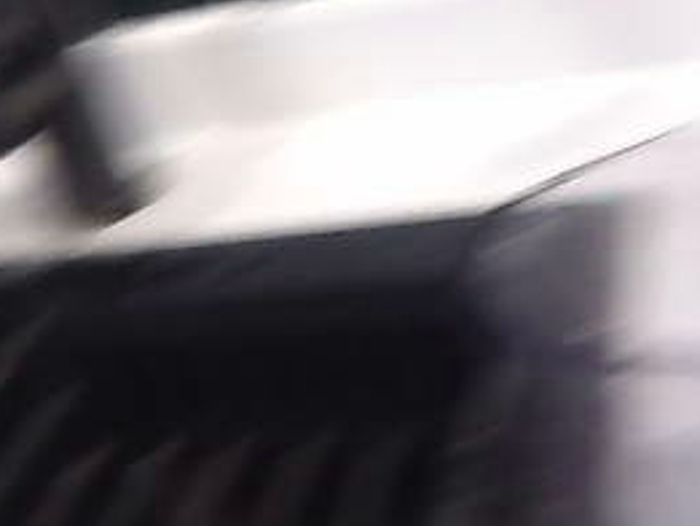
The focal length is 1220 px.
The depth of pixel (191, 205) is 0.530 metres.
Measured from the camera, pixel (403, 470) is 0.438 metres away.
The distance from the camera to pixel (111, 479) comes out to 0.464 metres.
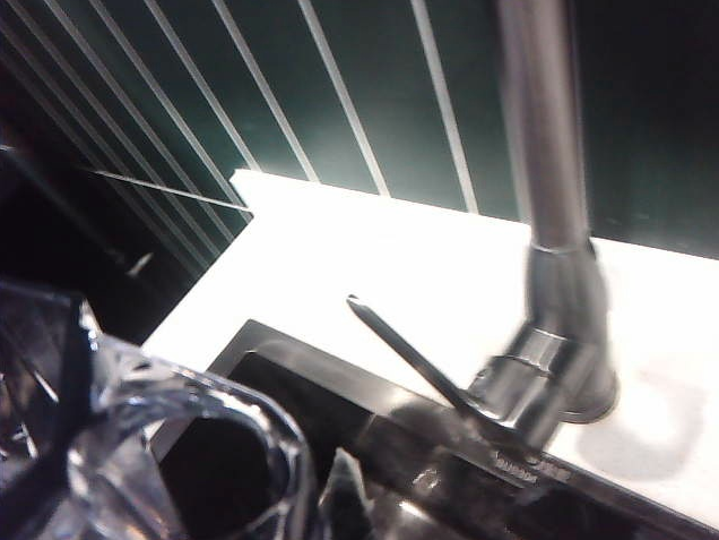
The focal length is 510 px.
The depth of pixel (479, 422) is 0.234 metres.
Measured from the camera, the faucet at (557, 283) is 0.222 metres away.
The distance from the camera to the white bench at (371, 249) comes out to 0.455 metres.
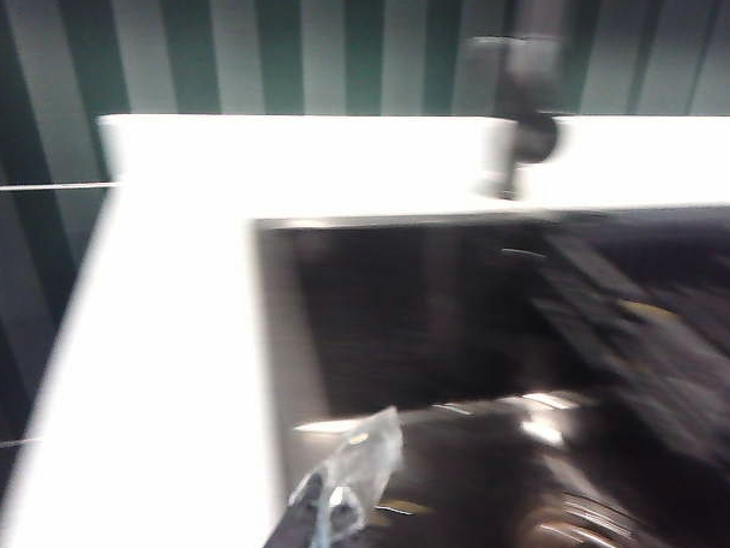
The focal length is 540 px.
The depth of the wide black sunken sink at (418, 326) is 0.492 metres.
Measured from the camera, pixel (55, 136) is 0.486 metres away.
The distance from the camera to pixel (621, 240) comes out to 0.474 metres.
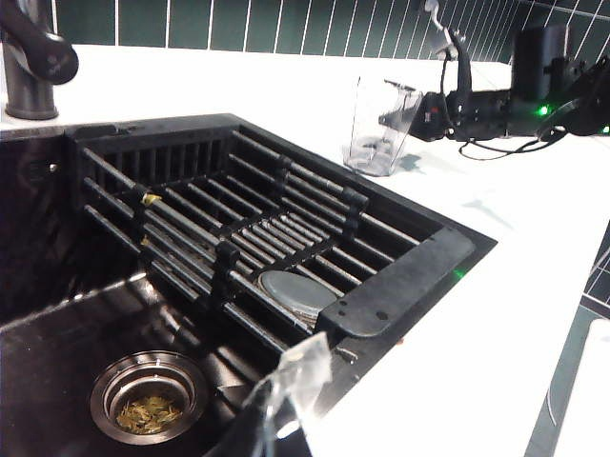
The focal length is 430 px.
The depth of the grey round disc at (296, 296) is 0.358 metres.
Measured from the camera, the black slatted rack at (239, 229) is 0.476 metres away.
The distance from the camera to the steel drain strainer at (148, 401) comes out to 0.461 metres.
